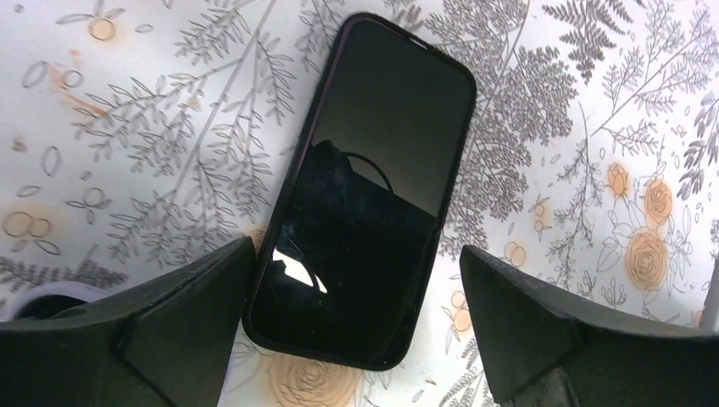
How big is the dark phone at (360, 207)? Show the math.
Physical size ~ 15.3 cm
Edges: (317, 358), (410, 34)
Size in pixels = sqrt((410 - 317)**2 + (358 - 34)**2) = 337 px
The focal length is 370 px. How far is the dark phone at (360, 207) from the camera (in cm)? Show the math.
Distance = focal length * physical size / size in pixels = 370 * 15.3 / 337 = 16.8 cm
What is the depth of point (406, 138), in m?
0.17
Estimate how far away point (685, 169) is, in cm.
25.0
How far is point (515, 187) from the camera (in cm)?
20.1
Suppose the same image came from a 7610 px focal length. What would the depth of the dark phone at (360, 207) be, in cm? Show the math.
Distance = focal length * physical size / size in pixels = 7610 * 15.3 / 337 = 345.5 cm
